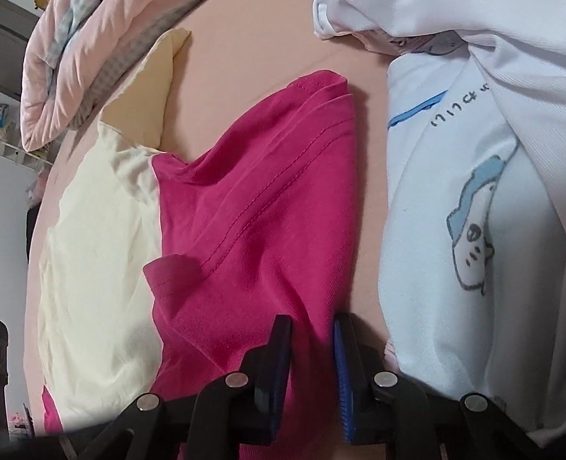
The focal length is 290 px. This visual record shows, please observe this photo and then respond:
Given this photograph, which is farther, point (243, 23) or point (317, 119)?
point (243, 23)

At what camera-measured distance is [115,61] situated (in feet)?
1.893

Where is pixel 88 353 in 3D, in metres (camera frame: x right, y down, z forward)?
(-0.217, 0.127, 0.249)

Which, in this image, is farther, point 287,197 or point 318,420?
point 287,197

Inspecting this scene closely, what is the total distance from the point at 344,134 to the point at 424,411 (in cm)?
11.8

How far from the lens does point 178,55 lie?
363 mm

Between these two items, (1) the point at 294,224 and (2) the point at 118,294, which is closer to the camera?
(1) the point at 294,224

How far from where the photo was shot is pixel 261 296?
0.133 m

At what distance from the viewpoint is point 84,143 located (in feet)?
2.042

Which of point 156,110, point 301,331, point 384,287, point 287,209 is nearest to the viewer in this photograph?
point 384,287

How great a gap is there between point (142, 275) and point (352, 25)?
210 mm

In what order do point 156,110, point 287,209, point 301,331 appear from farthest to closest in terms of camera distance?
1. point 156,110
2. point 287,209
3. point 301,331

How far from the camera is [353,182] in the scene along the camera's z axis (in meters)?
0.125

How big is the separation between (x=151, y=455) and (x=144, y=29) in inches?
28.65

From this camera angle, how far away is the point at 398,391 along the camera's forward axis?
0.066 m

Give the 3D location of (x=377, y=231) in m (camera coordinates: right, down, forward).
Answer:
(0.037, 0.000, 0.112)

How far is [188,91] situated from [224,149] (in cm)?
15.8

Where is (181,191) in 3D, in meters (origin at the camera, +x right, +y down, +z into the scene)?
(-0.067, -0.026, 0.185)

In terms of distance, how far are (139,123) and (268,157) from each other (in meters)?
0.177

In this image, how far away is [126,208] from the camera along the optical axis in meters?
0.257

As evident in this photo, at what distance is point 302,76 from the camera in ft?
0.558

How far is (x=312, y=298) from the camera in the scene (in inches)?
4.60

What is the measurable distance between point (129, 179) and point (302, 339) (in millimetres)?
177
